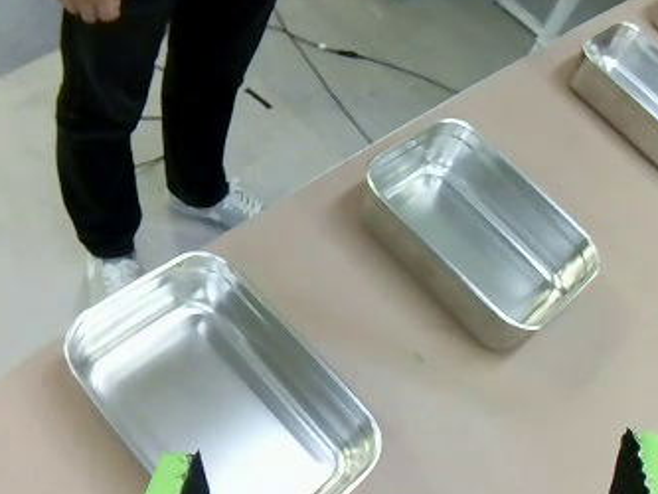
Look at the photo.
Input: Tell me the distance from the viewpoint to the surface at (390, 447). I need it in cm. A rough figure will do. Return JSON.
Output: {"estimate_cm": 48}
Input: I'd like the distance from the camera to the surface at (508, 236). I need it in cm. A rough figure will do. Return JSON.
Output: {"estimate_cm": 60}
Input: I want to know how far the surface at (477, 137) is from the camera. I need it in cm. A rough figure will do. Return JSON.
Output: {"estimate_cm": 59}
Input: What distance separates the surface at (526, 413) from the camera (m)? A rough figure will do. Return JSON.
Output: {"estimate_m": 0.52}
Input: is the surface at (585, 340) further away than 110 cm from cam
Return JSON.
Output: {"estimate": false}
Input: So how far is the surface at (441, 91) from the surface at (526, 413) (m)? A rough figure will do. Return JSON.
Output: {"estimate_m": 1.64}
